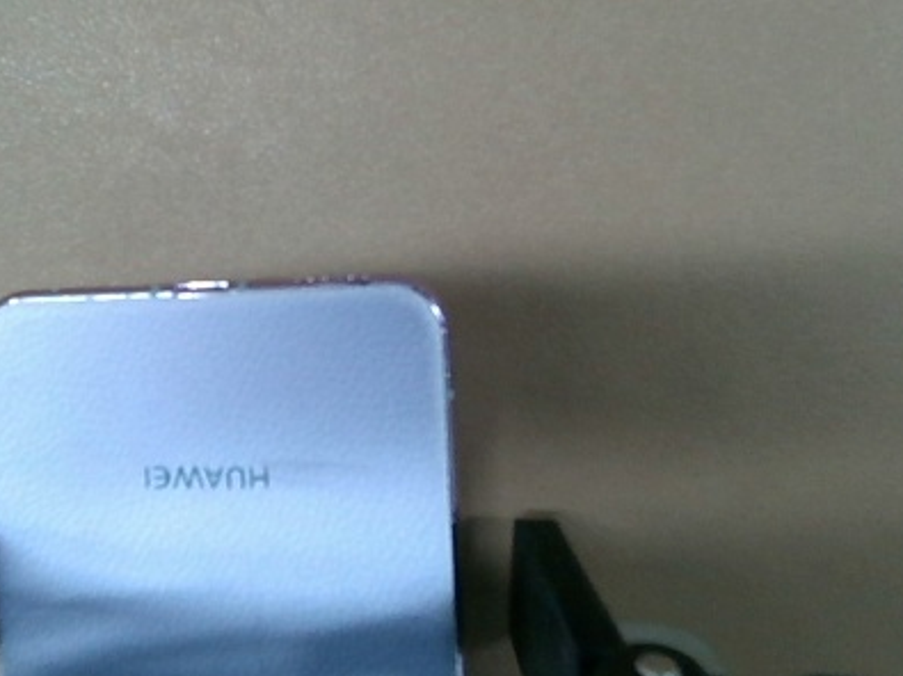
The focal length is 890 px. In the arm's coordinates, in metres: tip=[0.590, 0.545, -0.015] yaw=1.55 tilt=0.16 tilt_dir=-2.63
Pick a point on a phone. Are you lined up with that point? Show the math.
Phone: at (222, 514)
Going straight down, the gripper lands at: (263, 542)
Gap right in the picture ~ -0.001 m
Gap up in the picture ~ 0.014 m
Picture right, in the arm's axes = (cos(yaw), sin(yaw)) = (cos(1.55), sin(1.55)) = (0.021, 1.000)
Picture up, in the arm's axes = (-sin(yaw), cos(yaw)) = (-1.000, 0.021)
Move = gap right * picture right + gap up * picture up = -0.001 * (0.021, 1.000) + 0.014 * (-1.000, 0.021) = (-0.014, -0.001) m
New position = tip + move = (0.590, 0.545) + (-0.014, -0.001) = (0.576, 0.544) m
Length of the move = sqrt((-0.014)**2 + (-0.001)**2) = 0.014 m
Lined up (within 0.02 m)? 0.014 < 0.02, so yes
